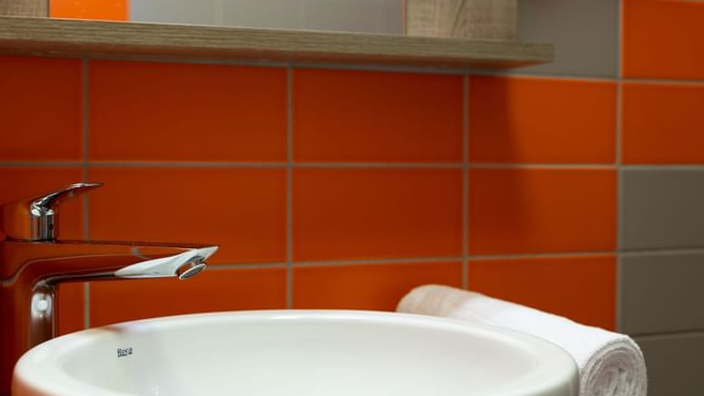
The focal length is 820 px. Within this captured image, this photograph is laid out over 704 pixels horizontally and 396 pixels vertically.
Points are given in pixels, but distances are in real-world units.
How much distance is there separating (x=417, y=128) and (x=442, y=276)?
0.69 feet

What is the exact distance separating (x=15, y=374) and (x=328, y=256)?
53 centimetres

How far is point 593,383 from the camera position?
2.62ft

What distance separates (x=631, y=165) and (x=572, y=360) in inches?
25.7

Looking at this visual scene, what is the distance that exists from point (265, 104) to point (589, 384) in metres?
0.53

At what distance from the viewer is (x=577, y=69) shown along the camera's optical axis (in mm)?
1204

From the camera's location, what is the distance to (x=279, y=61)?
3.47ft

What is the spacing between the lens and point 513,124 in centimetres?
117

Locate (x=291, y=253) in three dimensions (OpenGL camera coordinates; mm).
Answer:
(-79, -72, -1071)

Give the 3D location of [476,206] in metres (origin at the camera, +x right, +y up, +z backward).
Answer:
(0.18, -0.01, -1.15)

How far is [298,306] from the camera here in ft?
3.56

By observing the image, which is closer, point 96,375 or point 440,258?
point 96,375

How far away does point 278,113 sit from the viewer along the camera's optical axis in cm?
106

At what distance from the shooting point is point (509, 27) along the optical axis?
1073 mm

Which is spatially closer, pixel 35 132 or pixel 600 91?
pixel 35 132

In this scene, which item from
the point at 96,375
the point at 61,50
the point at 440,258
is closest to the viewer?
the point at 96,375

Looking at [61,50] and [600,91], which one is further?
[600,91]

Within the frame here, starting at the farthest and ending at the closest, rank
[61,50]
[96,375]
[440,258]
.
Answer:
1. [440,258]
2. [61,50]
3. [96,375]

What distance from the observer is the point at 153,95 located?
1006 millimetres

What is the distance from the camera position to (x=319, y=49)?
0.96 meters

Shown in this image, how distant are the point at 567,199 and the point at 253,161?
1.54 ft

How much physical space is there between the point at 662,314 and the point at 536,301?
0.22 metres

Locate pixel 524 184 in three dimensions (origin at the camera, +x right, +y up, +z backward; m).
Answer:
(0.25, 0.02, -1.18)
